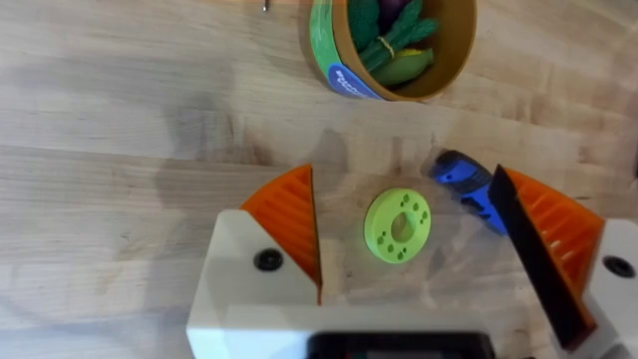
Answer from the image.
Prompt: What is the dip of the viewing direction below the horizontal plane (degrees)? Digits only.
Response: 63

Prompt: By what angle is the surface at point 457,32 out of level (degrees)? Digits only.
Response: 76

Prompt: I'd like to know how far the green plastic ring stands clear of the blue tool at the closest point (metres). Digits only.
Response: 0.037

